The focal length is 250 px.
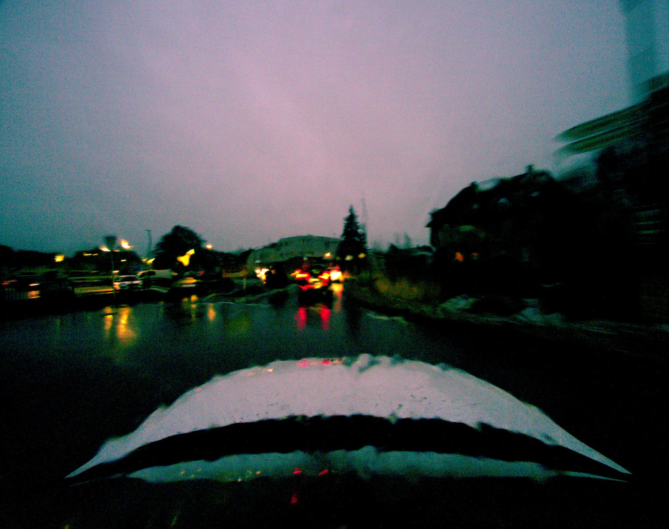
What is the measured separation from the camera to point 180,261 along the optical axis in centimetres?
7142

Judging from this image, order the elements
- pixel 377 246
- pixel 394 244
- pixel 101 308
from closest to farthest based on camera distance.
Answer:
pixel 101 308 → pixel 394 244 → pixel 377 246

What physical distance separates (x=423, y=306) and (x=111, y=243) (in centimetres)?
1796

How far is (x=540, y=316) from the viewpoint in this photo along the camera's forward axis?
19.3 ft

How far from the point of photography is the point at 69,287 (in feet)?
47.2

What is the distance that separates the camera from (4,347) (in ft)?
17.5

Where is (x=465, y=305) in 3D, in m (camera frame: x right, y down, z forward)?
(3.86, 1.27, 7.67)

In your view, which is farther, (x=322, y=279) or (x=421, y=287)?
(x=322, y=279)

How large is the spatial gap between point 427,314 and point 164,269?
48.6 m

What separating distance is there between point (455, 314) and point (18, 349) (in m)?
9.91

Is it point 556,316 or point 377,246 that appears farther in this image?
point 377,246

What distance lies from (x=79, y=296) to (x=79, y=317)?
1.20 metres

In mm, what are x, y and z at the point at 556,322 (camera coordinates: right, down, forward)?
(4593, 1237, 5282)

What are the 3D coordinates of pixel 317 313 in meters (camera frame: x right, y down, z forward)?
(-1.14, 2.64, 13.21)

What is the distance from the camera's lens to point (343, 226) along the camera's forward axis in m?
56.7

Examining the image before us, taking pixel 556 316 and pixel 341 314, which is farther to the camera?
pixel 341 314

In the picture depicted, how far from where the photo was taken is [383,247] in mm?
28214

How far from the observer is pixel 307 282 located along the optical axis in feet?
43.7

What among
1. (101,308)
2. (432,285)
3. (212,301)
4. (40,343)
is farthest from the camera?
(101,308)

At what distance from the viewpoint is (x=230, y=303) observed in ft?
37.0

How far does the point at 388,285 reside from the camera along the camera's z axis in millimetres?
12242

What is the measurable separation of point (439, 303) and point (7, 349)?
10.7 meters

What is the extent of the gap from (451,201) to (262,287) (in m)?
11.2
